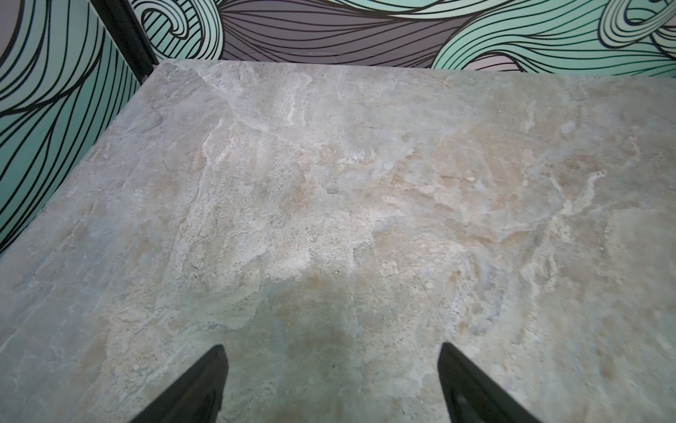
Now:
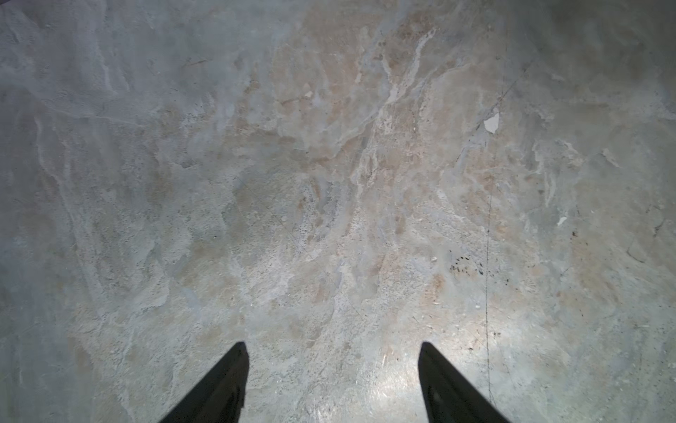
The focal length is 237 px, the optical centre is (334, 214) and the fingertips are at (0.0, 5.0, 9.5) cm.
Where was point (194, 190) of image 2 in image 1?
[330, 215]
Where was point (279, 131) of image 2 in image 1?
[436, 197]
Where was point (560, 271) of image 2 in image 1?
out of view
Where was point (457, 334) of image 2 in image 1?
out of view
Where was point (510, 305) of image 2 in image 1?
out of view
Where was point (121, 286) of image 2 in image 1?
[202, 282]
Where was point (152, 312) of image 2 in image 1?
[219, 334]
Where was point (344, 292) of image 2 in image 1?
out of view
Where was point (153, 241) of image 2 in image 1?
[264, 248]
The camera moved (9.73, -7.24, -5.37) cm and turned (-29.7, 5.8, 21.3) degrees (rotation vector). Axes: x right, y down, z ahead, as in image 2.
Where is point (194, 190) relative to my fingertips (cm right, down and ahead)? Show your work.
Same point in image 1: (330, 215)
Lens distortion: small
With the camera's turn undone = (330, 215) rotated by (29.7, -5.8, -21.3) degrees = (279, 90)
Shift in y = 90 - 190 = -100 px
Pixels from centre = 90 - 214 = -124 px
Depth = (focal length · move down - pixels from centre · move ahead) / shift = (237 · (-7.24) - (-124) · (-5.37)) / (-100) = (-1715.88 - 665.88) / (-100) = -2381.76 / (-100) = 23.8 cm
Right of the camera = (x - centre x) · depth / focal length = (194 - 334) · 23.8 / 237 = -14.1 cm
Down from the camera = (y - centre y) · depth / focal length = (190 - 214) · 23.8 / 237 = -2.4 cm
Offset = (right, down, depth) - fingertips = (-14.1, -2.4, 23.8) - (0.0, 5.0, 9.5) = (-14.1, -7.4, 14.3) cm
Would closing now pinch that exact spot? no
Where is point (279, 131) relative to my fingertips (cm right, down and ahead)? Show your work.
Same point in image 1: (436, 197)
Lens distortion: small
With the camera's turn undone = (436, 197) rotated by (29.7, -5.8, -21.3) degrees = (388, 19)
Shift in y = 19 - 131 = -112 px
Pixels from centre = 19 - 214 = -195 px
Depth = (focal length · move down - pixels from centre · move ahead) / shift = (237 · (-7.24) - (-195) · (-5.37)) / (-112) = (-1715.88 - 1047.15) / (-112) = -2763.03 / (-112) = 24.7 cm
Right of the camera ≈ -5.7 cm
Down from the camera ≈ -8.1 cm
Offset = (right, down, depth) - fingertips = (-5.7, -8.1, 24.7) - (0.0, 5.0, 9.5) = (-5.7, -13.1, 15.2) cm
Would closing now pinch that exact spot? no
